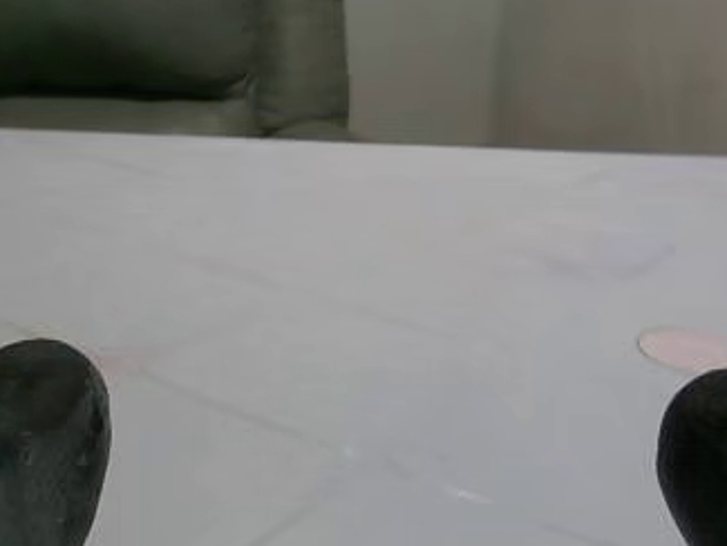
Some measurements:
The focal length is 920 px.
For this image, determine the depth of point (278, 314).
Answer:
That's 17.2 in.
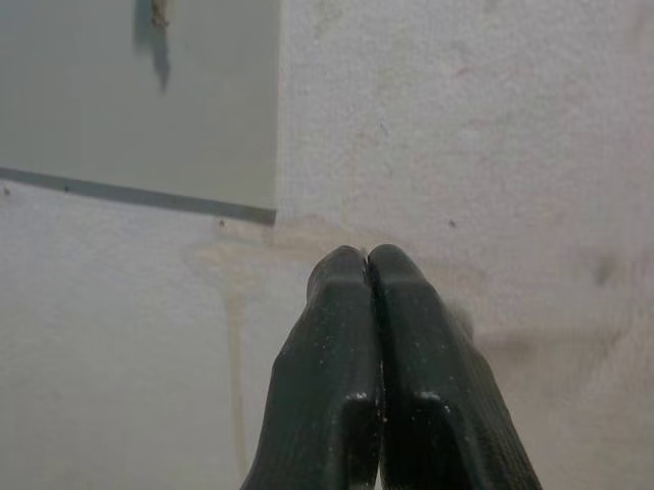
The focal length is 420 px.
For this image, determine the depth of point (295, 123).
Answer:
That's 7.7 in.
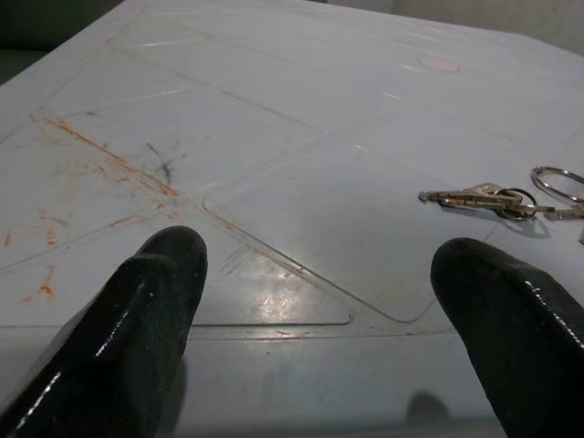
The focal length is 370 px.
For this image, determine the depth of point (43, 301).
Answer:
That's 4.5 in.
